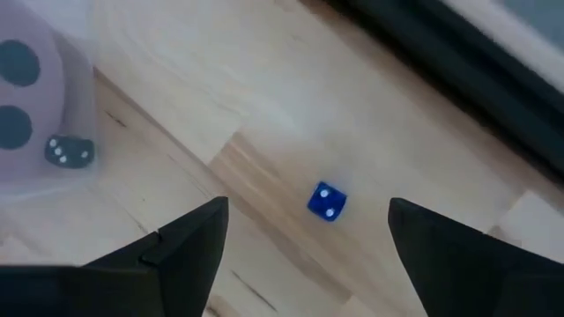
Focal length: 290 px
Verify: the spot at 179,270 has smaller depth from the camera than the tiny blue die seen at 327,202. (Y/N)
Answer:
Y
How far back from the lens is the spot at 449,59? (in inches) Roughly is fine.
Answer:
4 in or so.
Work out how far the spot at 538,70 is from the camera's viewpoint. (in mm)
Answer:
Roughly 111 mm.
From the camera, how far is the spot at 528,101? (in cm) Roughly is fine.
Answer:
It's about 11 cm away.
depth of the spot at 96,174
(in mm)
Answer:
The depth is 143 mm.
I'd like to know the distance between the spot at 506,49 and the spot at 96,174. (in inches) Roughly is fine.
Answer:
7 in or so.
